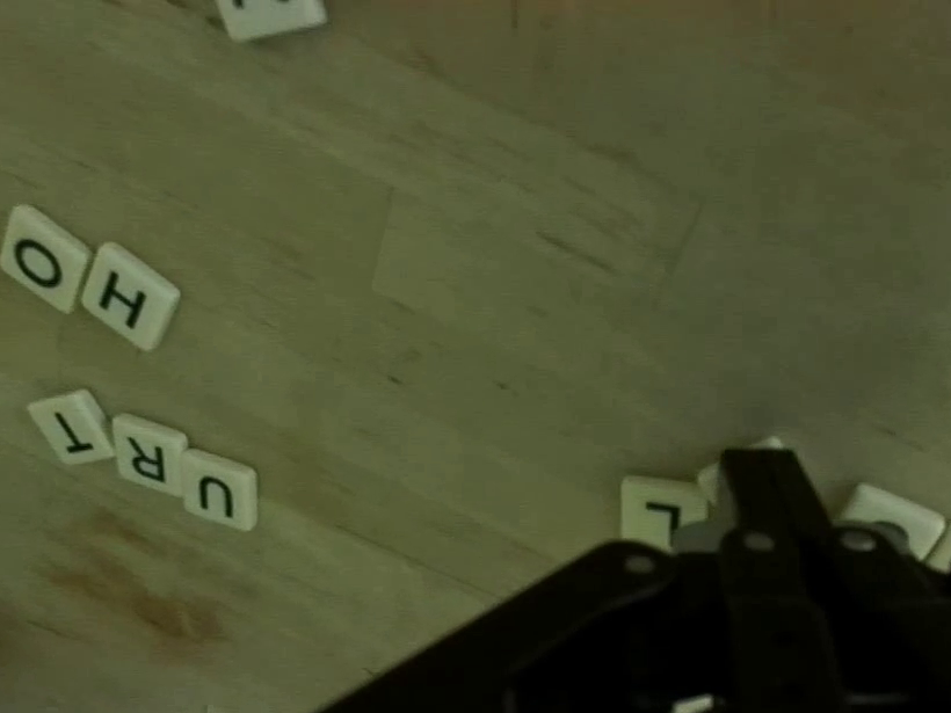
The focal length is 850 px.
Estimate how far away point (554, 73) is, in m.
0.147
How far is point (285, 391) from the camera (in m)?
0.197
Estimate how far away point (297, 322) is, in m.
0.187
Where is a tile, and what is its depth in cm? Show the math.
Location: (44, 256)
Opposite edges: (6, 231), (81, 281)
Apparent span = √((81 − 6)² + (281 − 231)²) = 90 px
Actual span ≈ 1.9 cm
Depth = focal length × actual span / apparent span = 850 × 1.9 / 90 = 17.9 cm
